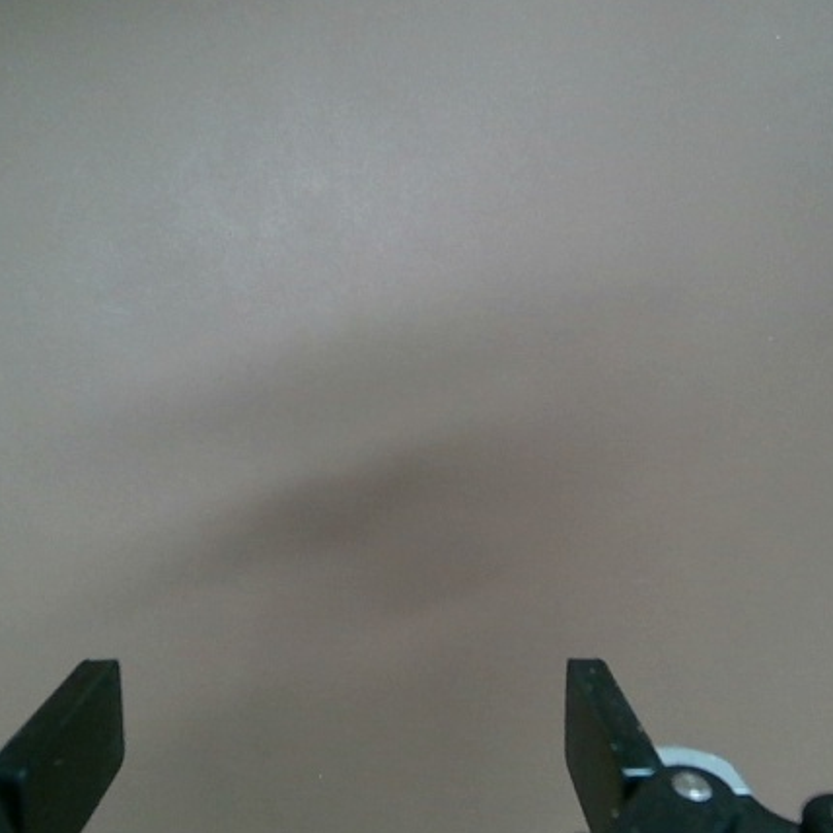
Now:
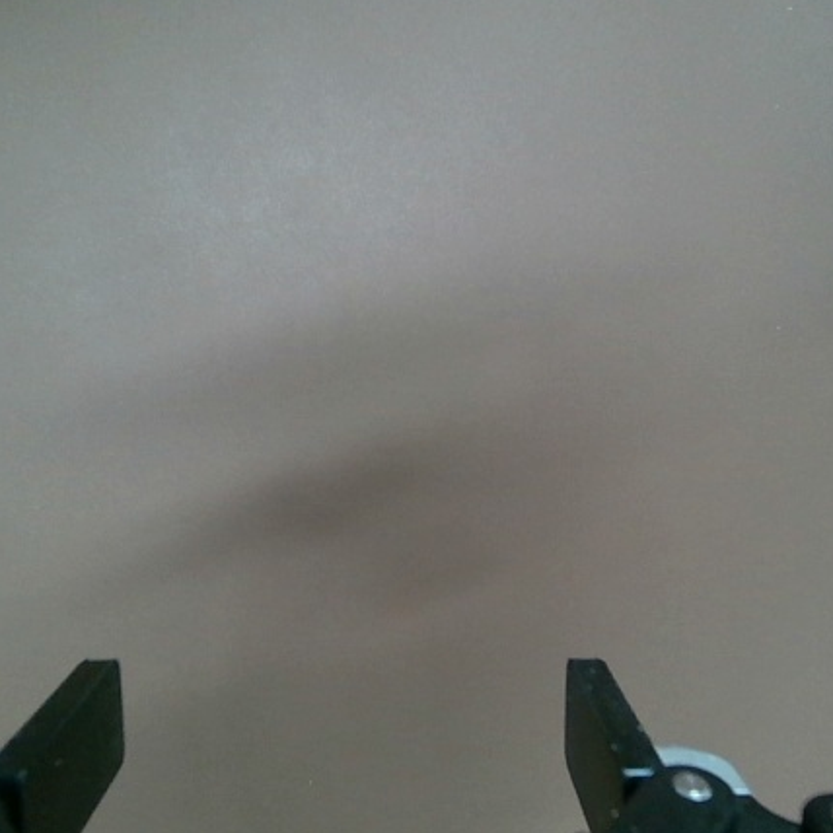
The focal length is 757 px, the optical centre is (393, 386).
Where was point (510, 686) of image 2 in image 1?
[516, 685]
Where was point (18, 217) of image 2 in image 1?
[49, 233]
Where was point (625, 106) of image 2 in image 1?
[623, 128]
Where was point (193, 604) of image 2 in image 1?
[210, 603]
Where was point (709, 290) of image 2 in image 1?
[705, 303]
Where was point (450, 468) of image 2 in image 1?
[457, 472]
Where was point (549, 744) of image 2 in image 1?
[554, 743]
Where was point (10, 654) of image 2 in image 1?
[35, 651]
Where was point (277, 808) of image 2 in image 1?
[289, 804]
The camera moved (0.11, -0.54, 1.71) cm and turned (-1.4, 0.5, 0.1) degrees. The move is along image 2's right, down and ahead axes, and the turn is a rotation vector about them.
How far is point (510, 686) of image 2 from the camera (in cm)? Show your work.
In image 1: (516, 685)
Lens distortion: small
Corrected for the turn = (516, 685) rotated by (1.4, -0.5, -0.1) degrees = (509, 663)
Disparity in y = 663 − 686 = -23 px
Pixels from centre = 663 − 386 = 277 px
Depth = (focal length × move down − pixels from centre × move ahead) / disparity = (757 × (-0.54) − 277 × 1.71) / (-23) = (-408.78 − 473.67) / (-23) = -882.45 / (-23) = 38.4 cm
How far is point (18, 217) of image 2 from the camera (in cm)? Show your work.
In image 1: (49, 233)
Lens distortion: small
Corrected for the turn = (49, 233) rotated by (1.4, -0.5, -0.1) degrees = (39, 214)
Disparity in x = 39 − 18 = 21 px
Pixels from centre = 39 − 393 = -354 px
Depth = (focal length × move right − pixels from centre × move ahead) / disparity = (757 × 0.11 − (-354) × 1.71) / 21 = (83.27 − (-605.34)) / 21 = 688.61 / 21 = 32.8 cm
